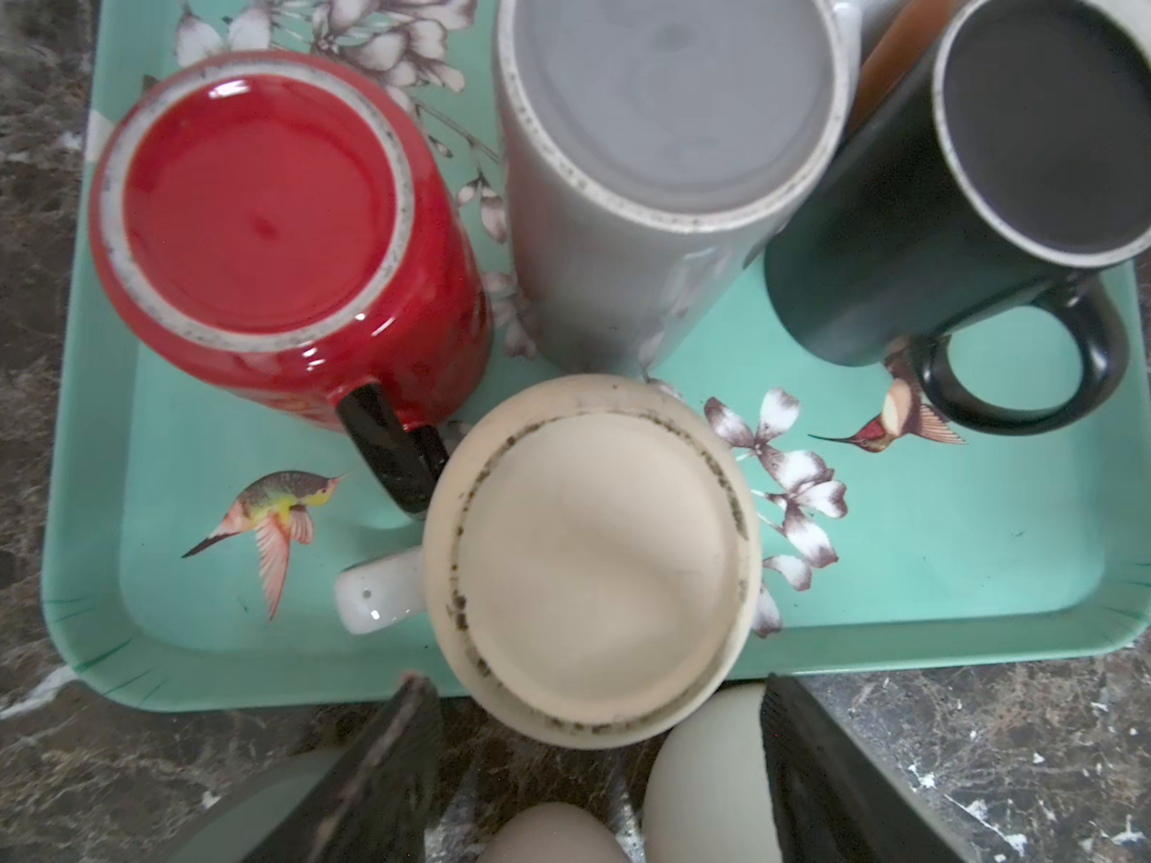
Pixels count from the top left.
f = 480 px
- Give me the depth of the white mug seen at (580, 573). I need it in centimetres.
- 10.6 centimetres
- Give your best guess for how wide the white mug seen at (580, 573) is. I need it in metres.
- 0.076 metres
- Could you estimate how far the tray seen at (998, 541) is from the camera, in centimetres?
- 22.3 centimetres
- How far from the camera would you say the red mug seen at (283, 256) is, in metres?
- 0.114 metres
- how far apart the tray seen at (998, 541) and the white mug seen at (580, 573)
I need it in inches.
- 8.7 inches
